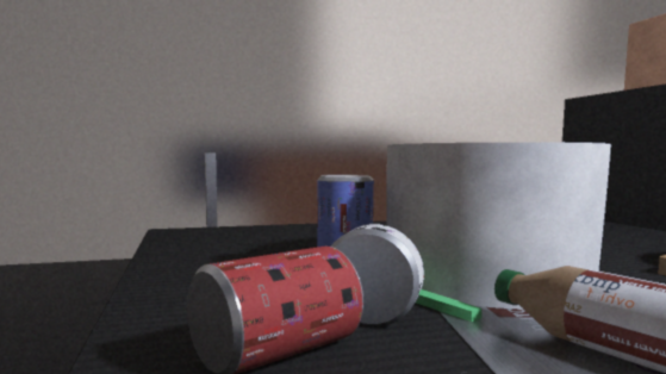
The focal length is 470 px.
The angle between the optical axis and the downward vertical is 86 deg.
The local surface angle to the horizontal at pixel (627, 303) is 53 deg.
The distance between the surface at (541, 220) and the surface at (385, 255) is 0.162 meters.
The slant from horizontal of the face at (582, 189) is 89 deg.
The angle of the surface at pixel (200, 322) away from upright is 0 deg.
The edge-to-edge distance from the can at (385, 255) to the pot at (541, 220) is 0.064 meters.
